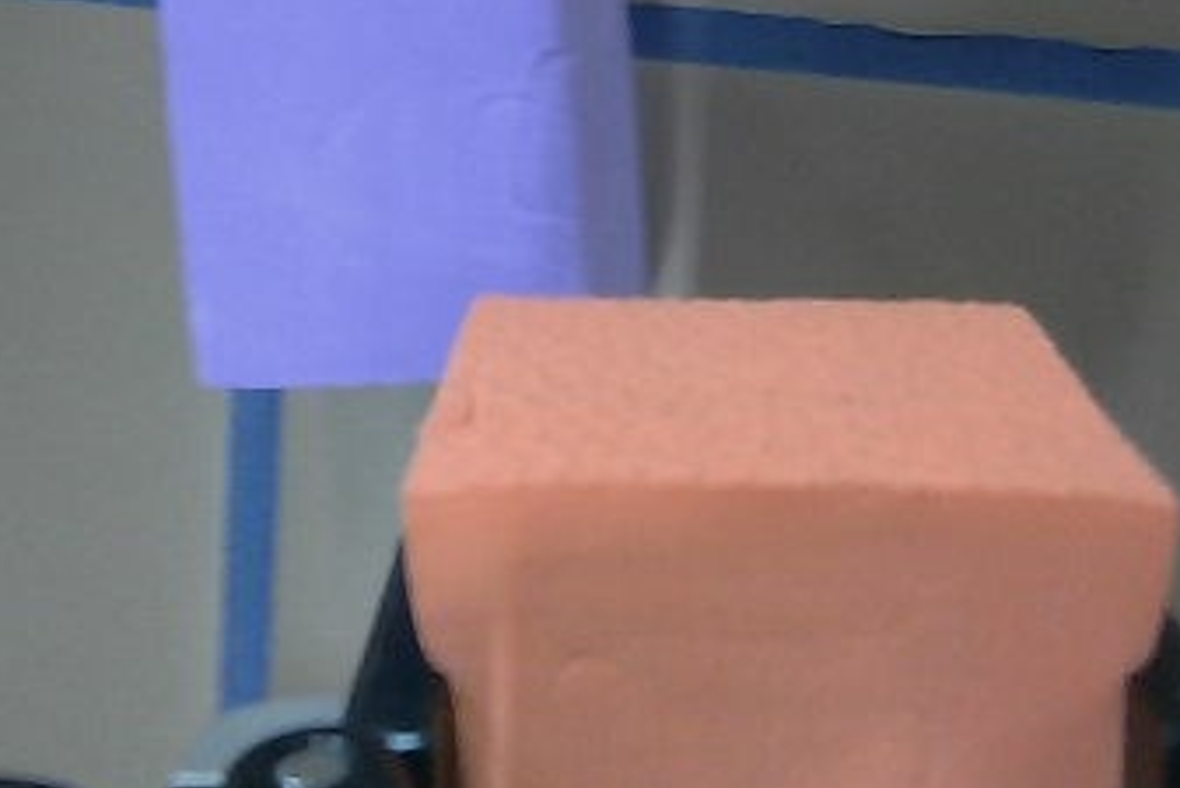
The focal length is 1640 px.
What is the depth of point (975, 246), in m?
0.280
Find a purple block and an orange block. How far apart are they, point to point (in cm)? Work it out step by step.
Purple block: pixel (400, 124), depth ~ 22.6 cm
Orange block: pixel (793, 586), depth ~ 12.7 cm
Difference across the image ~ 6.1 cm
Depth difference = 22.6 - 12.7 = 9.9 cm
Total distance = sqrt(difference across the image**2 + depth difference**2) = sqrt(6.1**2 + 9.9**2) = 11.6 cm
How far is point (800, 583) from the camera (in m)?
0.127
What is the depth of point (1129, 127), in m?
0.275
